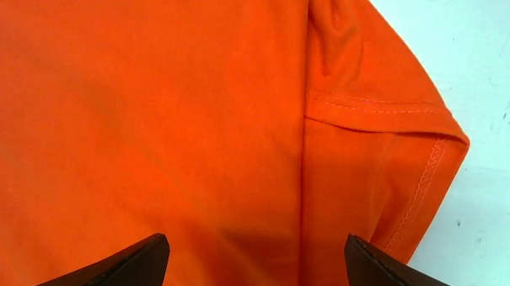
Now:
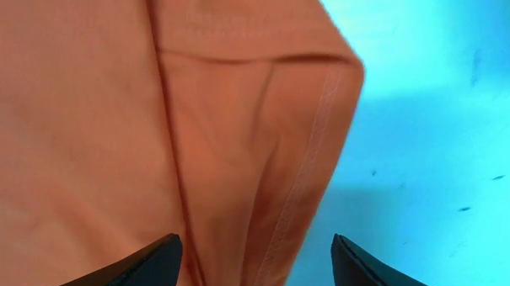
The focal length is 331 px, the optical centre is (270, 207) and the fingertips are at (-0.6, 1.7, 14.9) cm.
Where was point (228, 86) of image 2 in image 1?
[354, 148]
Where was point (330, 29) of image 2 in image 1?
[444, 113]
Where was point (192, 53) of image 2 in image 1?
[330, 123]
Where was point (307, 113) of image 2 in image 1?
[414, 175]
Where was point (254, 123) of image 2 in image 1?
[372, 180]
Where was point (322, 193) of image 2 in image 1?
[417, 242]
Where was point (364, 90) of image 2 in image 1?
[465, 161]
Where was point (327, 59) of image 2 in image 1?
[436, 135]
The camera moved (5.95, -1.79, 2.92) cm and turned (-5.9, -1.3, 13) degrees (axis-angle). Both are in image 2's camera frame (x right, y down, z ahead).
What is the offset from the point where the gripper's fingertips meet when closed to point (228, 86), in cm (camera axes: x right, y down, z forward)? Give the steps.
Match in image 1: (354, 148)
Lens distortion: small
Corrected for the turn = (354, 148) rotated by (5.9, 1.3, -13) degrees = (344, 93)
Parallax in x = 344 - 228 = 116 px
Pixels from centre = 344 - 270 = 74 px
Depth = (focal length × move right - pixels from centre × move ahead) / parallax = (331 × 5.95 - 74 × 2.92) / 116 = (1969.45 - 216.08) / 116 = 1753.37 / 116 = 15.1 cm
Right of the camera = (x - centre x) × depth / focal length = (228 - 270) × 15.1 / 331 = -1.9 cm
Down from the camera = (y - centre y) × depth / focal length = (86 - 207) × 15.1 / 331 = -5.5 cm
From the fingertips = (right, down, depth) - fingertips = (-1.9, -5.5, 15.1) - (-0.6, 1.7, 14.9) = (-1.3, -7.2, 0.2) cm
Would closing now pinch that exact spot? no
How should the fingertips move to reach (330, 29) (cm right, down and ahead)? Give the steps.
Match in image 1: (444, 113)
Lens distortion: small
Corrected for the turn = (444, 113) rotated by (5.9, 1.3, -13) degrees = (430, 33)
Parallax in x = 430 - 330 = 100 px
Pixels from centre = 430 - 270 = 160 px
Depth = (focal length × move right - pixels from centre × move ahead) / parallax = (331 × 5.95 - 160 × 2.92) / 100 = (1969.45 - 467.2) / 100 = 1502.25 / 100 = 15.0 cm
Right of the camera = (x - centre x) × depth / focal length = (330 - 270) × 15.0 / 331 = 2.7 cm
Down from the camera = (y - centre y) × depth / focal length = (29 - 207) × 15.0 / 331 = -8.1 cm
From the fingertips = (right, down, depth) - fingertips = (2.7, -8.1, 15.0) - (-0.6, 1.7, 14.9) = (3.3, -9.8, 0.1) cm
Would closing now pinch that exact spot? no
